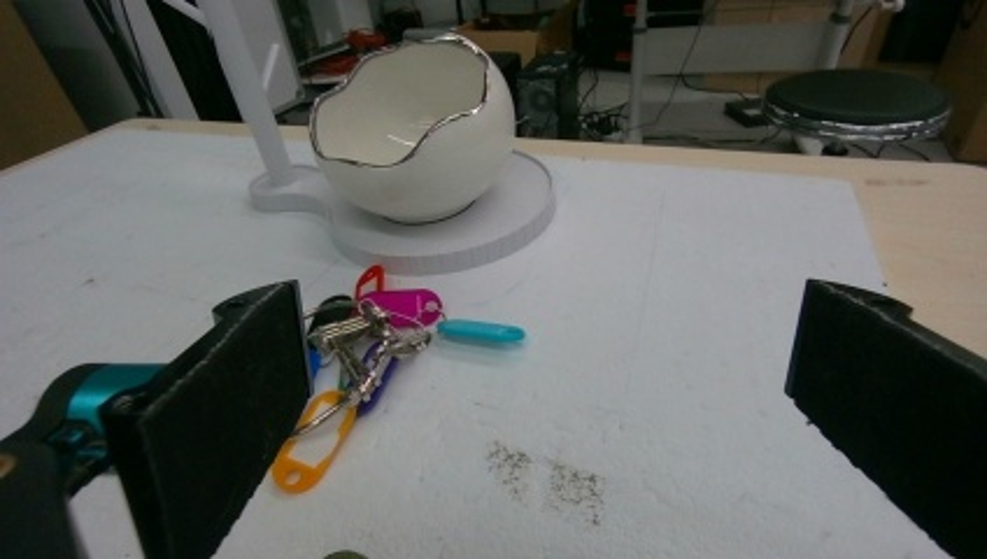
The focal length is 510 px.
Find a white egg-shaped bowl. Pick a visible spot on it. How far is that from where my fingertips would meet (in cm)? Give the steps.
Where the fingertips would meet: pixel (533, 308), depth ≈ 11.2 cm
White egg-shaped bowl: pixel (413, 122), depth ≈ 38.2 cm
Ahead = object depth − fingertip depth = 38.2 − 11.2 = 27.0 cm
Right of the fingertips ≈ -6.9 cm
Down from the fingertips ≈ -12.5 cm
Total distance = √(ahead² + right² + down²) = √(27.0² + (-6.9)² + (-12.5)²) = 30.5 cm
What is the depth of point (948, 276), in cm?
28.5
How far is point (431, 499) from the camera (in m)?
0.200
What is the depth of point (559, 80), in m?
1.693
